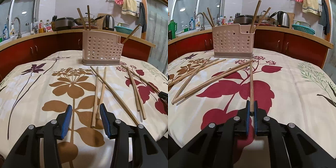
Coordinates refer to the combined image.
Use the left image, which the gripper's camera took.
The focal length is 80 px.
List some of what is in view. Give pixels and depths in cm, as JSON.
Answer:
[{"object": "table", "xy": [24, 90], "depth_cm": 19.2}, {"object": "red cabinet counter", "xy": [33, 49], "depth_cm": 61.1}, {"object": "pink perforated utensil holder", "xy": [101, 50], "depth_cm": 29.7}]

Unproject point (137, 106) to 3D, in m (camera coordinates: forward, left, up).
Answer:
(0.156, -0.132, -0.053)

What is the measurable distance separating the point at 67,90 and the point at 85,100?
0.173ft

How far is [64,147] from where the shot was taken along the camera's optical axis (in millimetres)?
91

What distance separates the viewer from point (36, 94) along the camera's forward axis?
182 mm

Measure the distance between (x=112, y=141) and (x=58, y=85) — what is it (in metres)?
0.188

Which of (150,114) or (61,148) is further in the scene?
(150,114)

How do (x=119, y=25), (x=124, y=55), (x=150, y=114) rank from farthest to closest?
1. (x=119, y=25)
2. (x=124, y=55)
3. (x=150, y=114)

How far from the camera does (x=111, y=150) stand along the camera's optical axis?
85 millimetres

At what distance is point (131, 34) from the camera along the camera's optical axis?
24.9cm

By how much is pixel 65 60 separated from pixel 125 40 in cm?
31.1

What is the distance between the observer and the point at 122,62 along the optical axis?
1.297ft

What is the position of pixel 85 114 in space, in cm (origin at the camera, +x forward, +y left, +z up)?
(14.6, -0.2, -5.9)

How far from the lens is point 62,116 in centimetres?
8.1

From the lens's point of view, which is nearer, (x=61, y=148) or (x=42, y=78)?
(x=61, y=148)

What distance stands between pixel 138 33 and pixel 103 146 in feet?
4.033

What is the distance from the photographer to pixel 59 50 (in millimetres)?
979

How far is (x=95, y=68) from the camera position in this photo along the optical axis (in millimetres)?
306
